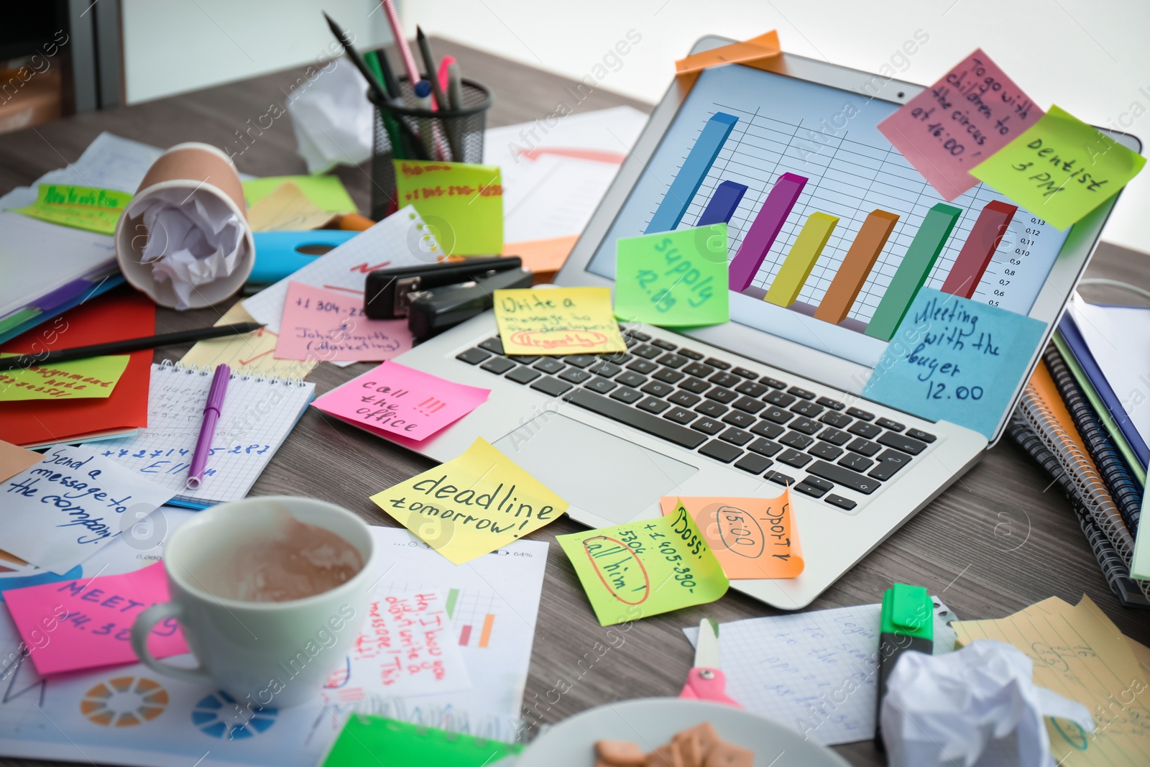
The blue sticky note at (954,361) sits 73.6 cm from the camera.
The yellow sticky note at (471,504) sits 65.4 cm from the camera.
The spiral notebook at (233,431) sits 70.1 cm from the camera.
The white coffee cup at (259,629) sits 50.4 cm from the camera.
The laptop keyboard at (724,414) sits 72.3 cm from the camera.
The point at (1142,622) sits 62.9 cm from the camera.
